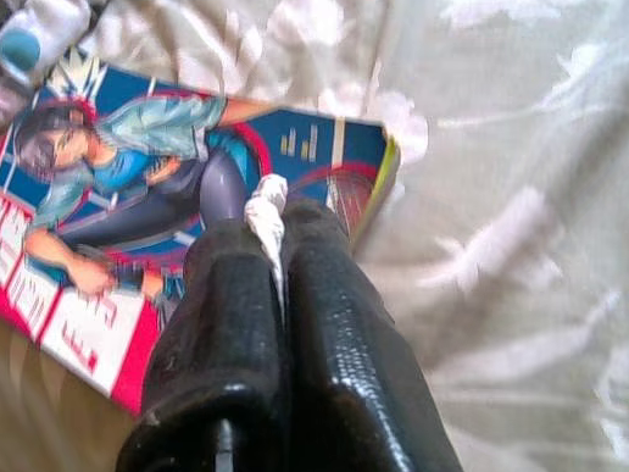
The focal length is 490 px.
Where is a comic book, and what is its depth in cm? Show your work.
Location: (70, 231)
Edge pixels: (48, 351), (247, 101)
Size in the image = sqrt((247 - 48)**2 + (351 - 101)**2) = 320 px
Actual size ~ 13.4 cm
Depth = focal length * actual size / size in the image = 490 * 13.4 / 320 = 20.5 cm
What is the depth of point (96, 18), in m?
0.296
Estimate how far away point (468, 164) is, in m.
0.188
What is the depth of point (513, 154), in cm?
18.6
